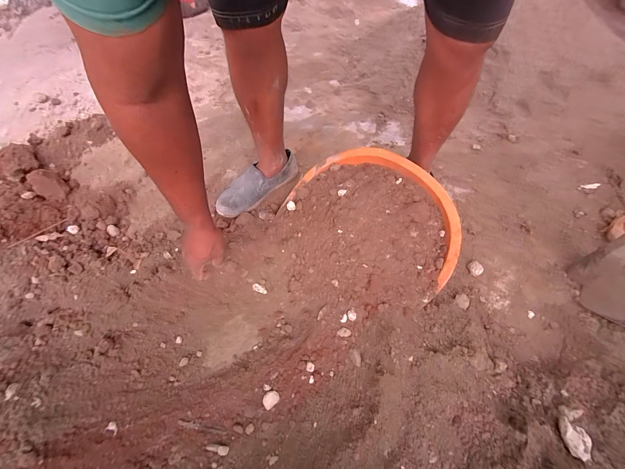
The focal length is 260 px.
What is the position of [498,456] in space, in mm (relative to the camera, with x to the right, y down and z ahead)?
(301, 358, 426)

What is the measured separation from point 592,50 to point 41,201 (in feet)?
6.16

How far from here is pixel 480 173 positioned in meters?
0.87

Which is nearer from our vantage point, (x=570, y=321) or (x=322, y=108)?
(x=570, y=321)

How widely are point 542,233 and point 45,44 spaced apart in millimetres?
1959

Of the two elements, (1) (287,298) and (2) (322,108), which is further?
(2) (322,108)

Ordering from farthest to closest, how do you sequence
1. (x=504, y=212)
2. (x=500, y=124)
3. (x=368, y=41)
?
(x=368, y=41)
(x=500, y=124)
(x=504, y=212)

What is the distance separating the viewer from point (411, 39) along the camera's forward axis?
997 mm

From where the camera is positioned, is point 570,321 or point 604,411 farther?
point 570,321

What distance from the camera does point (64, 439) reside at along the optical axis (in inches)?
16.70

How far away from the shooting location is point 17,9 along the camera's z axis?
1.16 meters

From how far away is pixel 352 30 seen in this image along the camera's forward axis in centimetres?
126.9

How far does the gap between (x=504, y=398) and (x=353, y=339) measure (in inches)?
12.35

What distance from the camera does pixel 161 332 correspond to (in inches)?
22.97

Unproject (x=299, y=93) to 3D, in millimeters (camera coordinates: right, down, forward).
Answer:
(-51, -538, 1008)

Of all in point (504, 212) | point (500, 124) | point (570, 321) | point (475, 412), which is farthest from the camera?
point (500, 124)

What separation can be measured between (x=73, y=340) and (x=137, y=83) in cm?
52.8

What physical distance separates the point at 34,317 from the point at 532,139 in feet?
4.95

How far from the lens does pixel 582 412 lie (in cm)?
49.6

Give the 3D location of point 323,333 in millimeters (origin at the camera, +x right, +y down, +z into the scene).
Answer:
(24, 206, 549)

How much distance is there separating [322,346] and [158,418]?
0.33 metres

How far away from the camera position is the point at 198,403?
1.692 ft

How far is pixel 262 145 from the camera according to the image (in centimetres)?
68.8
